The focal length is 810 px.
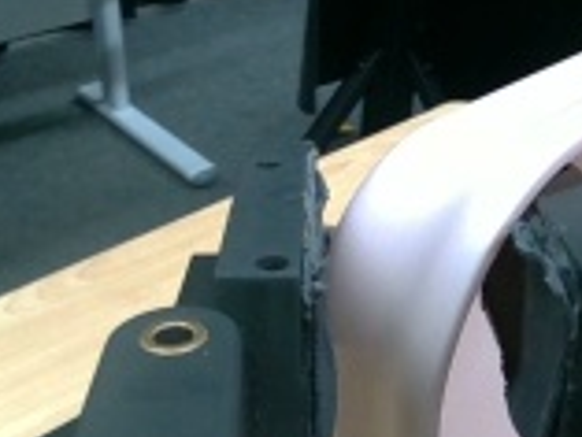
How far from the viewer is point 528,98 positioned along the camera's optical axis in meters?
0.112

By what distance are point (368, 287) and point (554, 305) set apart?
22 mm

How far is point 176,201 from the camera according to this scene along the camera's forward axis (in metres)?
1.692

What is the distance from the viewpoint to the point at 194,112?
2001 mm

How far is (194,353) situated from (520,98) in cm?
6.4

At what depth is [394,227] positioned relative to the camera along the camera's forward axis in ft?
0.310

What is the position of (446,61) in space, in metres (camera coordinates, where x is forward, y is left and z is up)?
(1.503, -0.295, 0.296)

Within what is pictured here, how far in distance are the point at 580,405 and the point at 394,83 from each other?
155.1 cm

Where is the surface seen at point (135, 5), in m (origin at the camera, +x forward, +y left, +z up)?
(2.401, 0.451, 0.625)

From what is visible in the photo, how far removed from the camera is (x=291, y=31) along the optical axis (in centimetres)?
241.8

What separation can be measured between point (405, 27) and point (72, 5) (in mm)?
727

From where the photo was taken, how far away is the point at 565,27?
123.7cm

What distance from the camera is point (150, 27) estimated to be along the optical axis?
7.878 ft

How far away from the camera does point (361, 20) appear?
1.549 m

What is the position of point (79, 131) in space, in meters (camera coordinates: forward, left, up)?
(1.909, 0.486, 0.202)

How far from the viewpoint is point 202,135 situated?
1.914m
